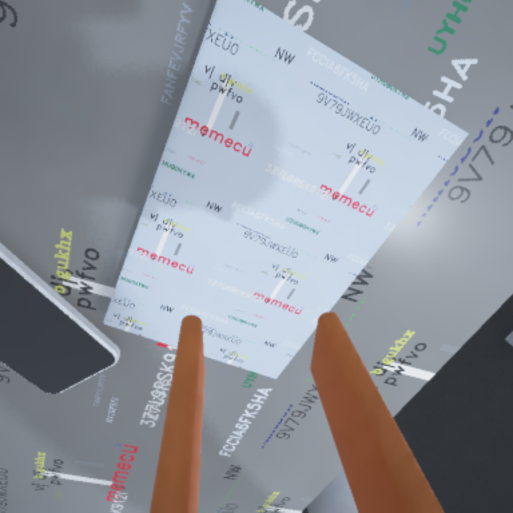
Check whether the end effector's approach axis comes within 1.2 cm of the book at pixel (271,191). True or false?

False.

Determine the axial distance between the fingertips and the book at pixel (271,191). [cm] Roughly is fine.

About 9 cm along the axis.

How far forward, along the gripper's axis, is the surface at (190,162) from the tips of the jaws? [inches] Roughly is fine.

Still 4 in.

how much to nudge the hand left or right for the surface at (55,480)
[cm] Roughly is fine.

About 18 cm to the left.

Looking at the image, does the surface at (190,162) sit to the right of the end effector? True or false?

False.

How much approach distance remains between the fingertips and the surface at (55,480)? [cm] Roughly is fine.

About 12 cm.

